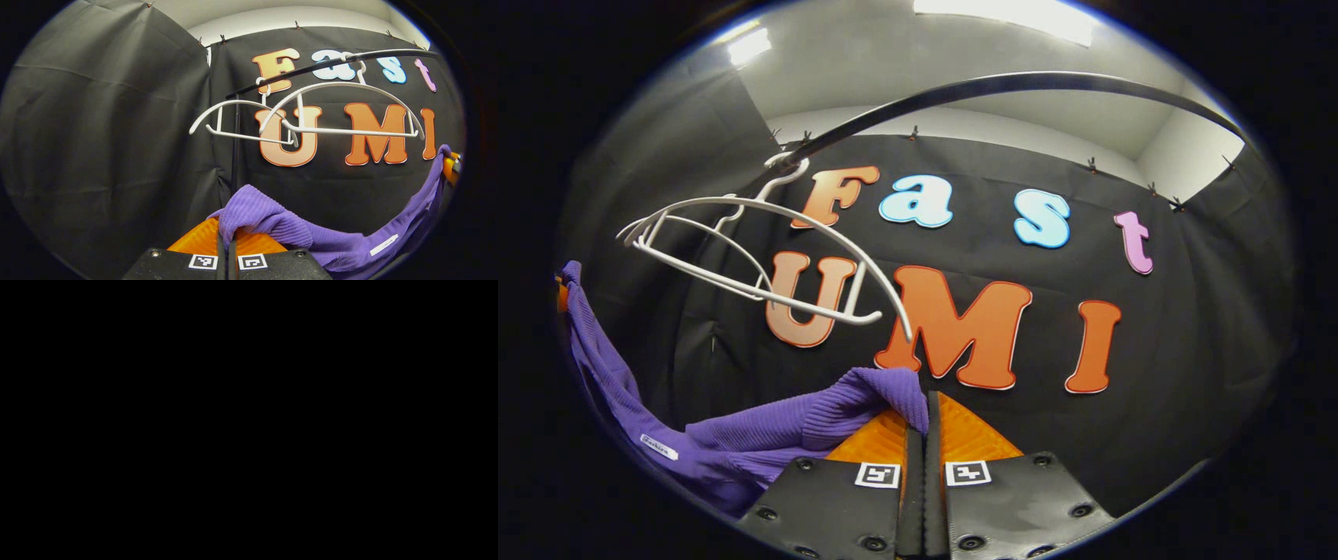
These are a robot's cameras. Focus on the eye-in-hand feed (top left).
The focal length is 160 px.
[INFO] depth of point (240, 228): 10.3 cm
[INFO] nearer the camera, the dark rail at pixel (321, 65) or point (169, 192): the dark rail at pixel (321, 65)
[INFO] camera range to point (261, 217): 10.5 cm
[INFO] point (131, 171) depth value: 41.9 cm
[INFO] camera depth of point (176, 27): 63.0 cm
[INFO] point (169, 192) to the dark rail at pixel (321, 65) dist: 72.0 cm
